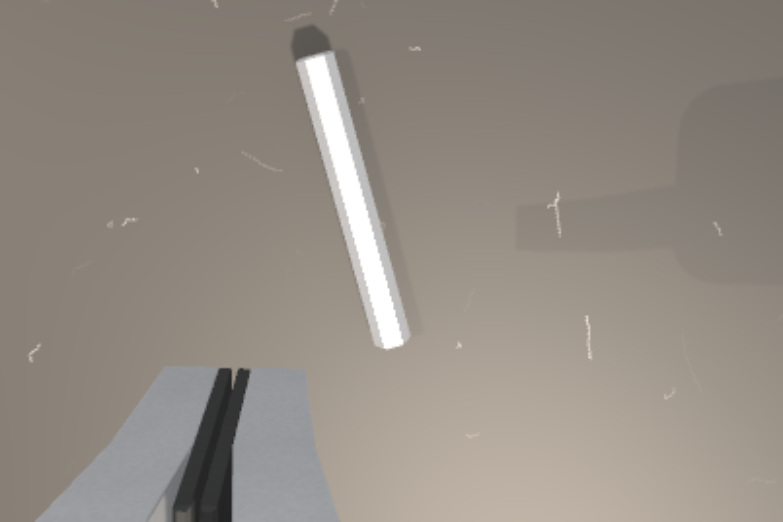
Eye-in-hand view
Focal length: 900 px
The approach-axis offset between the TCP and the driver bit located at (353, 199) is 8.8 cm.
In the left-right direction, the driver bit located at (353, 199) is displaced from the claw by 2.1 cm right.
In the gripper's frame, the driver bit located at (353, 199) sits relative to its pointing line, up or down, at 1.6 cm up.
